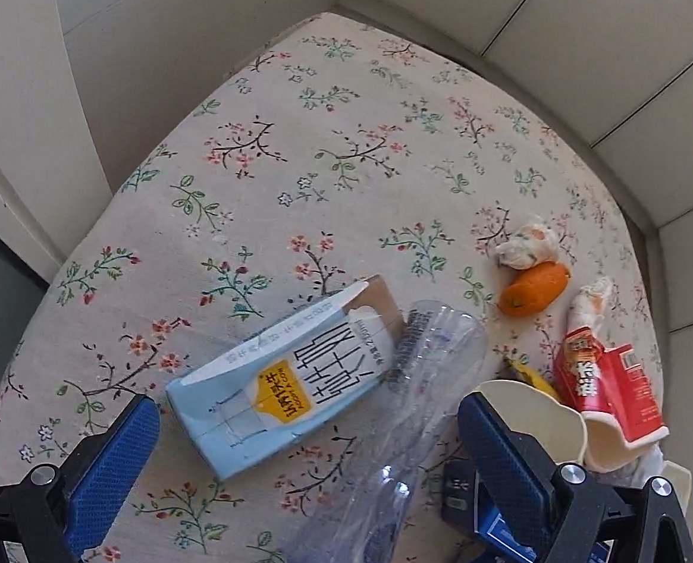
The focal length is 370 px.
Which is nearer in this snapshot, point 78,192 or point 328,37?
point 78,192

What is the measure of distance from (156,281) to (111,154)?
11.45 inches

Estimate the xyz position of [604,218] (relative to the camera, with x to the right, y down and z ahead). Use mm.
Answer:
(331, -83, 379)

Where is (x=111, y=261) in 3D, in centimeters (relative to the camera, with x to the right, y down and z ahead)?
(-12.3, -1.2, 16.4)

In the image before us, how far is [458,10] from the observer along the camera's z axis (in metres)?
0.680

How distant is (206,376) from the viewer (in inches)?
5.23

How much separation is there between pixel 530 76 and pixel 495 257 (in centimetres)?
79.1

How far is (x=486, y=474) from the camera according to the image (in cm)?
8.5

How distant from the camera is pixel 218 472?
0.124m

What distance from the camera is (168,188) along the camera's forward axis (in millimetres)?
192

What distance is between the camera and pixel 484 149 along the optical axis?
30.7cm

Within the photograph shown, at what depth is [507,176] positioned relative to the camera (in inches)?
12.07

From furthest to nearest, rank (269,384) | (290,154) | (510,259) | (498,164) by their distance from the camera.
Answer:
1. (498,164)
2. (510,259)
3. (290,154)
4. (269,384)

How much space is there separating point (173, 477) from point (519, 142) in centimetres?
40.4

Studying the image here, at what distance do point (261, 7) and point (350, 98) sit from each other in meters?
0.384

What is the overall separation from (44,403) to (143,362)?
0.195 feet

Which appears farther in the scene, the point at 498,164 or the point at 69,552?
the point at 498,164

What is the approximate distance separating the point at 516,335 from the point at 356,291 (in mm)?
151

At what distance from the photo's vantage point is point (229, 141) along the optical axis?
0.723 ft

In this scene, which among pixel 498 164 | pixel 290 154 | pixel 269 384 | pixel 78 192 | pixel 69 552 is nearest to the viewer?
pixel 69 552

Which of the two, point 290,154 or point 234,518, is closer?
point 234,518

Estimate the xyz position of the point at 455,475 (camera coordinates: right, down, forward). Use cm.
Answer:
(6.4, 10.8, 18.0)

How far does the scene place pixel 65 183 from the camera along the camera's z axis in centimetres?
16.0
